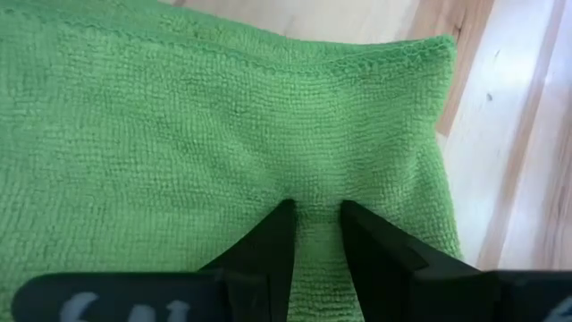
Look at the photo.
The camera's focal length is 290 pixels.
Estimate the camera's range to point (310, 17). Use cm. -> 9.9
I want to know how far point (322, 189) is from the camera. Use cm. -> 9.9
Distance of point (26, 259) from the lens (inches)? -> 3.1
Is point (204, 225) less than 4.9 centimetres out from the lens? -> Nope
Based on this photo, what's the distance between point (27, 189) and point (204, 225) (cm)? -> 5.0
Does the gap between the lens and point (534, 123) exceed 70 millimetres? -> Yep
